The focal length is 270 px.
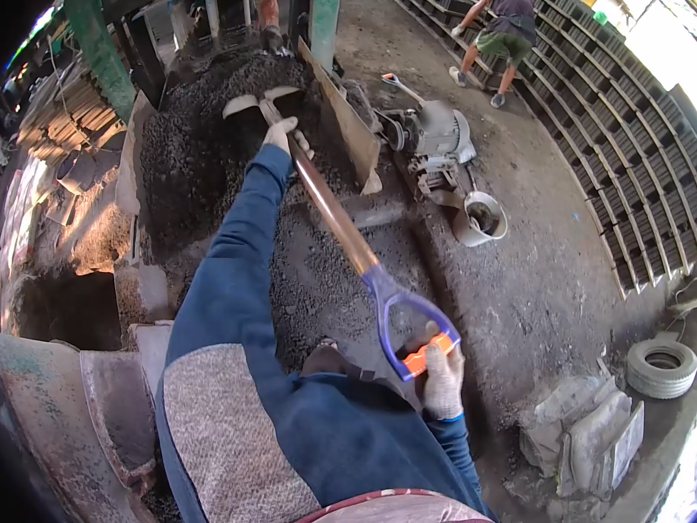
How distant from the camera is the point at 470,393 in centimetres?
114.6

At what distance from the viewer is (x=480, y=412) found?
3.595 feet

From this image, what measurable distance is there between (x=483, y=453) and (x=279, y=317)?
1340 millimetres

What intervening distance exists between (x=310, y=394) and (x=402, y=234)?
133.0 cm

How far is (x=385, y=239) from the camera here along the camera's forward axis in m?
1.48

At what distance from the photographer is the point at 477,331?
115.7cm

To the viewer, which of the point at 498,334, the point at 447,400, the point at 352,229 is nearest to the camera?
the point at 447,400

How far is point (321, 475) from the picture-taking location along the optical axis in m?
0.13

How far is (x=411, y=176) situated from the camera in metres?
1.27

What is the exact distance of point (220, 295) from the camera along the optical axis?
0.25 meters

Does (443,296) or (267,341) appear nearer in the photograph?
(267,341)

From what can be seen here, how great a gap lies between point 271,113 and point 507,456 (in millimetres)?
1780

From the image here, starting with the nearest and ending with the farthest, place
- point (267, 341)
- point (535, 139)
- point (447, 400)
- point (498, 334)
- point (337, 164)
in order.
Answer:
point (267, 341)
point (447, 400)
point (337, 164)
point (498, 334)
point (535, 139)

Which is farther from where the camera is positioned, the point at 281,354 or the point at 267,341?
the point at 281,354

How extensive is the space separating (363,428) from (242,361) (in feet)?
0.44

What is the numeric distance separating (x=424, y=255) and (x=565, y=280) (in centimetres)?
98.2

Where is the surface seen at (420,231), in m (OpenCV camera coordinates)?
(0.378, -0.159, 1.367)

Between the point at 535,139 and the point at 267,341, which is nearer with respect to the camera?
the point at 267,341

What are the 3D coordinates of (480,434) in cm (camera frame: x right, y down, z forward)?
(67.7, 93.4, 108.5)

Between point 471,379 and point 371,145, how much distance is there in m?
1.19

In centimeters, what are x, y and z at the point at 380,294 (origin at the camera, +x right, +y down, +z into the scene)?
(4.8, 4.9, 40.0)

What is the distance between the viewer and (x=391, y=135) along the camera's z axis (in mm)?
1129

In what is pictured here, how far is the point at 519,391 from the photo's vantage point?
103.1 centimetres
